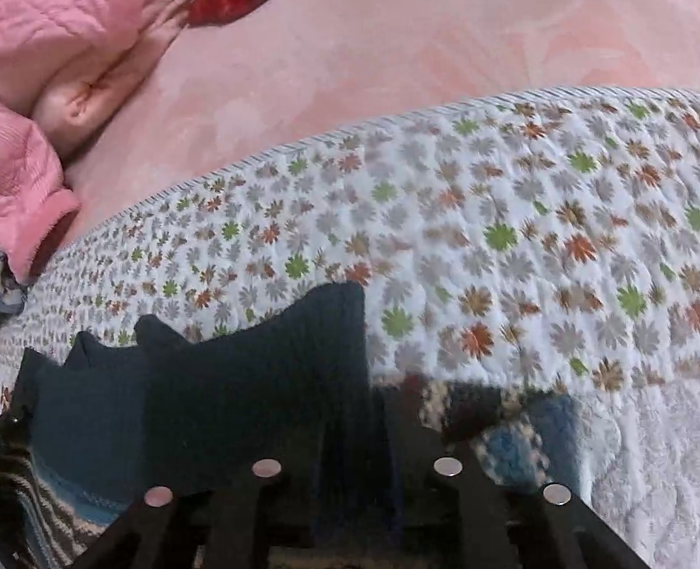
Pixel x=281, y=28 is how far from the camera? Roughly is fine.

32 cm

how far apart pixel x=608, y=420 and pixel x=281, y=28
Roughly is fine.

44 cm

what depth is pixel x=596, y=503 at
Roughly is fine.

9 cm

